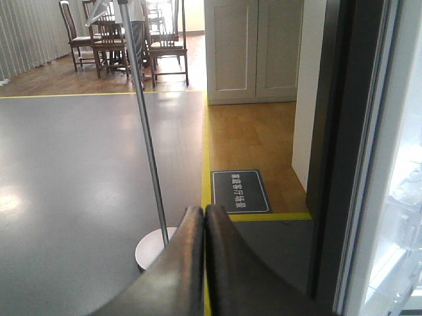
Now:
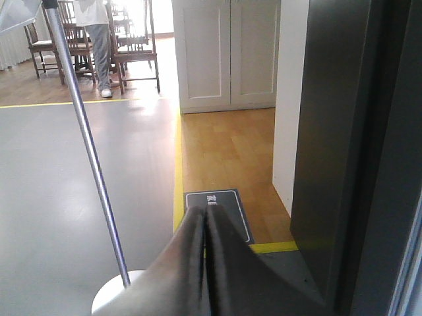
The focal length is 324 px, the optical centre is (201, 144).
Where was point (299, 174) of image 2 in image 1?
[314, 151]
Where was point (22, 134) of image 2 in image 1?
[66, 119]
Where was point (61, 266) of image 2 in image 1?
[107, 223]
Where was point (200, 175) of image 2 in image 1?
[225, 157]
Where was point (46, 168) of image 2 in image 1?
[89, 147]
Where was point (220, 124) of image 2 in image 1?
[245, 115]
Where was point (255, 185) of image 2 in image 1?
[275, 167]
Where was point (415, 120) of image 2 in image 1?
[363, 61]
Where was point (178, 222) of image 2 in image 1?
[206, 194]
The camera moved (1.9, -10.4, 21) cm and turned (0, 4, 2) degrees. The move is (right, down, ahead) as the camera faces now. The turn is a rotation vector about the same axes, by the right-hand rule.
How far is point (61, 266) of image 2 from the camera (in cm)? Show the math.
In image 1: (107, 223)
Lens distortion: small
Without the rotation = (107, 223) rotated by (0, -4, -2) degrees = (85, 229)
Shift in y = 229 - 266 = -37 px
Pixels from centre = 229 - 144 = 85 px
Depth = (focal length * move down - pixels from centre * move ahead) / shift = (324 * (-10.4) - 85 * 21) / (-37) = (-3369.6 - 1785) / (-37) = -5154.6 / (-37) = 139.3 cm
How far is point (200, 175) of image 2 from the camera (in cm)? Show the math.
In image 1: (225, 157)
Lens distortion: small
Without the rotation = (225, 157) rotated by (0, -4, -2) degrees = (203, 157)
Shift in y = 157 - 175 = -18 px
Pixels from centre = 157 - 144 = 13 px
Depth = (focal length * move down - pixels from centre * move ahead) / shift = (324 * (-10.4) - 13 * 21) / (-18) = (-3369.6 - 273) / (-18) = -3642.6 / (-18) = 202.4 cm
